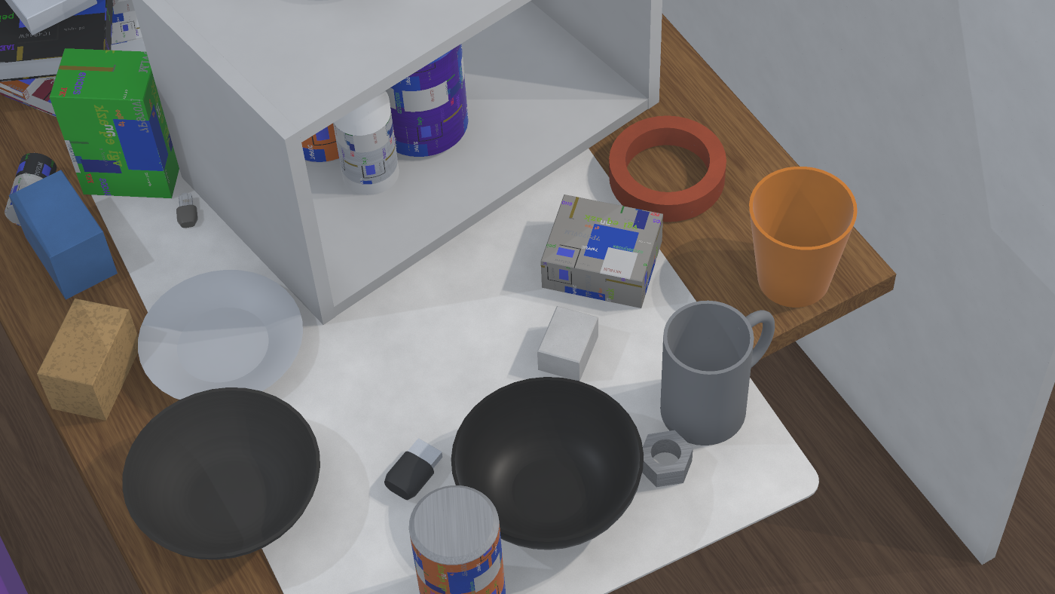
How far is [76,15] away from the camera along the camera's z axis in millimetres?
1753

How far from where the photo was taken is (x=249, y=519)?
4.998ft

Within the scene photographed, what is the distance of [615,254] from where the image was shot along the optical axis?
1.625 metres

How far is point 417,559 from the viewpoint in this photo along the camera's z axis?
1391 millimetres

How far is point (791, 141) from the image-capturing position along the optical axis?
2271mm

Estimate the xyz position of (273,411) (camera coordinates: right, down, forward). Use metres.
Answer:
(-0.208, 0.093, 1.548)

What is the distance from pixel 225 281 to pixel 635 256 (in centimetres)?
35.8

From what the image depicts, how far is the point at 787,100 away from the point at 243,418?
92.5 centimetres

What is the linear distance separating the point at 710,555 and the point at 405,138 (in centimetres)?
85.2

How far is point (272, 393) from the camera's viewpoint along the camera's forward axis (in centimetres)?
160.0

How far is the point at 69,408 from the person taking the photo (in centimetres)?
159.2

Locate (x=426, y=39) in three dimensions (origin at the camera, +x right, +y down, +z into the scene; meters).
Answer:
(-0.080, -0.204, 1.502)

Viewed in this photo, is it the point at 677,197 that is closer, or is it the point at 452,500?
the point at 452,500

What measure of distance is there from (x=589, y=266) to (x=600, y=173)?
142 mm

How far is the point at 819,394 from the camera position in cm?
247.2

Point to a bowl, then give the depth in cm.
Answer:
(221, 473), 155.0 cm

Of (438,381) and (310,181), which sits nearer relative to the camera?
(438,381)
